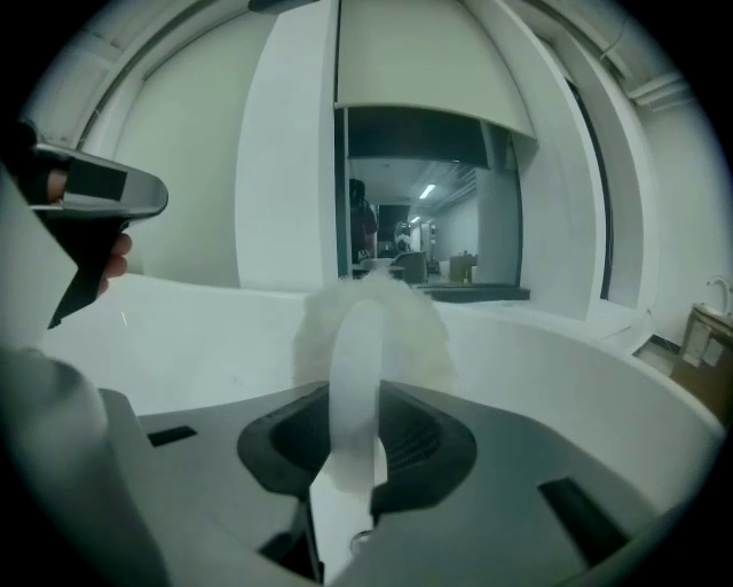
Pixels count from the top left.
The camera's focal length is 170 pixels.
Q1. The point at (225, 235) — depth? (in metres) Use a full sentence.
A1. The point at (225, 235) sits 0.463 m from the camera.

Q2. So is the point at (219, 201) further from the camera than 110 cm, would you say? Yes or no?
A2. no

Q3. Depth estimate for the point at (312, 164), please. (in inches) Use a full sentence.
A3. From where the picture was taken, the point at (312, 164) is about 11.5 in away.

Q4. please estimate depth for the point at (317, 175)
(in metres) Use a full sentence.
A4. In camera coordinates, the point at (317, 175) has a depth of 0.297 m.

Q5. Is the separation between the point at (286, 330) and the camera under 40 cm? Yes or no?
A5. yes

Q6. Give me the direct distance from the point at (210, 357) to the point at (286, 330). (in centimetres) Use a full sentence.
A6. The real-world distance between the point at (210, 357) and the point at (286, 330) is approximately 25.2 cm.

